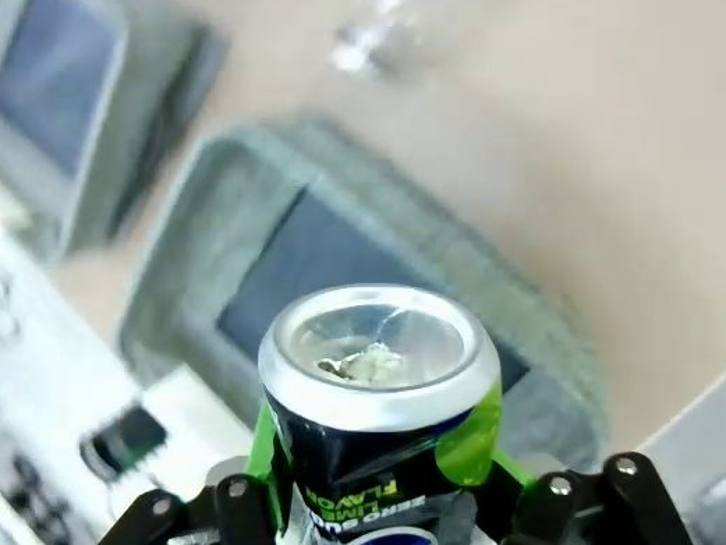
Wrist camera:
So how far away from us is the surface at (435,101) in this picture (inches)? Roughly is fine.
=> 13 inches
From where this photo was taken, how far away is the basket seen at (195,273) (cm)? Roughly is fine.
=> 38 centimetres
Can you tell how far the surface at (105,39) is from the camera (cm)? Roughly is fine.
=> 37 centimetres
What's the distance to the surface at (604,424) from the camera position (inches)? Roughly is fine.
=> 9 inches
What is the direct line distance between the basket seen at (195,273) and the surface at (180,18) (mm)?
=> 193 millimetres
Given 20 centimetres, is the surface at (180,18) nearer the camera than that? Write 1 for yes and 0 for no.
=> 0
